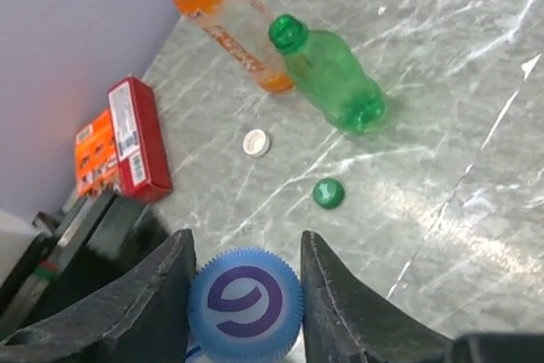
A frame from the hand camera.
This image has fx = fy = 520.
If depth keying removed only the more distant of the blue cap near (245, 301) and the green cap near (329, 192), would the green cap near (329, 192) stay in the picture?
No

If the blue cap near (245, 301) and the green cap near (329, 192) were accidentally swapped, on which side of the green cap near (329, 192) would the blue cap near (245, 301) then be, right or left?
Right

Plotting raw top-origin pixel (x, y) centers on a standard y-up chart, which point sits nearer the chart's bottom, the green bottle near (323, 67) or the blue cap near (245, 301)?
The green bottle

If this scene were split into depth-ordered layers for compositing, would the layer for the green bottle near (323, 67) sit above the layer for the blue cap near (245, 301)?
No

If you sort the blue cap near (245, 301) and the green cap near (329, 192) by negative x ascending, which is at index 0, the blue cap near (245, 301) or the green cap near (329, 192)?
The green cap

